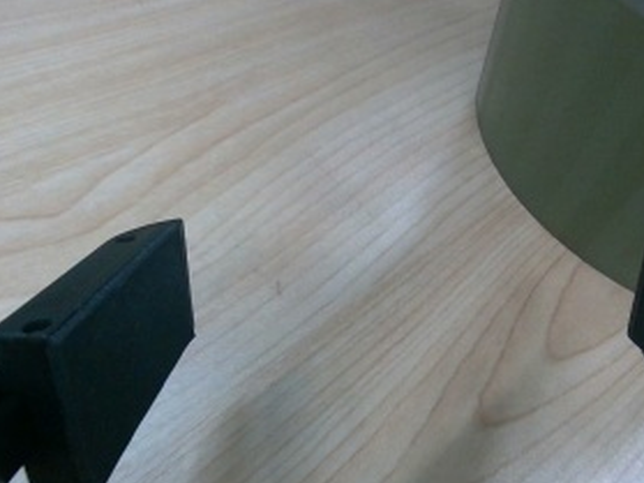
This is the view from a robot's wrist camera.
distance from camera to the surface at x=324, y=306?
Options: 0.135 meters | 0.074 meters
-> 0.135 meters
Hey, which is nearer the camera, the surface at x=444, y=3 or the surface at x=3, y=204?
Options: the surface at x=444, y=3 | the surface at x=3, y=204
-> the surface at x=3, y=204
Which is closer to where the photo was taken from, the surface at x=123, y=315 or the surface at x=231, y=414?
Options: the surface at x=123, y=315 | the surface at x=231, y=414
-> the surface at x=123, y=315
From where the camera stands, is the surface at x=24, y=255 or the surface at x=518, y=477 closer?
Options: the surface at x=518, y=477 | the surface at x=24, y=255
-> the surface at x=518, y=477
